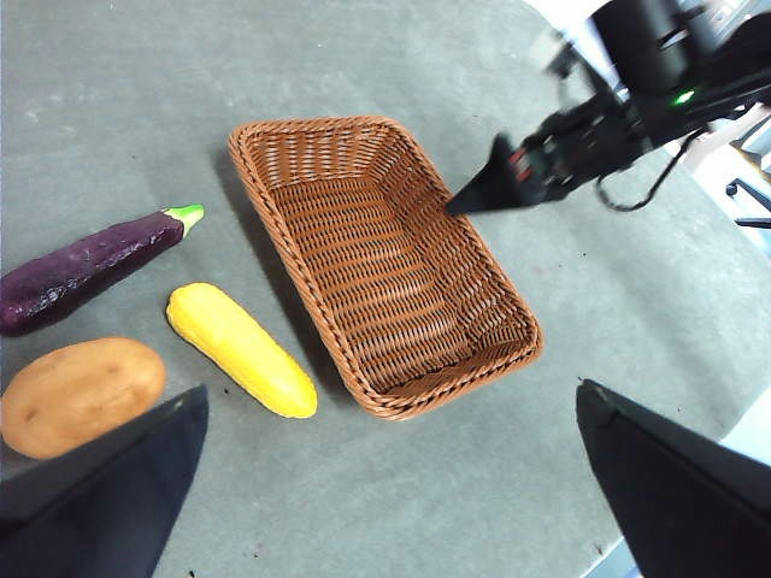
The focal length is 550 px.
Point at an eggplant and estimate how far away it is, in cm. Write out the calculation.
Position in the image: (84, 269)
Edges: (86, 236), (108, 287)
Apparent size = √((108 - 86)² + (287 - 236)²) = 56 px
True size ≈ 4.0 cm
Distance = focal length · true size / apparent size = 550 · 4.0 / 56 = 39.3 cm
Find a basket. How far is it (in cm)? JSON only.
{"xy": [383, 259], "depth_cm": 53.5}
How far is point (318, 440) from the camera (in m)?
0.416
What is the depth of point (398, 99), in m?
0.710
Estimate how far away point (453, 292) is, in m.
0.533
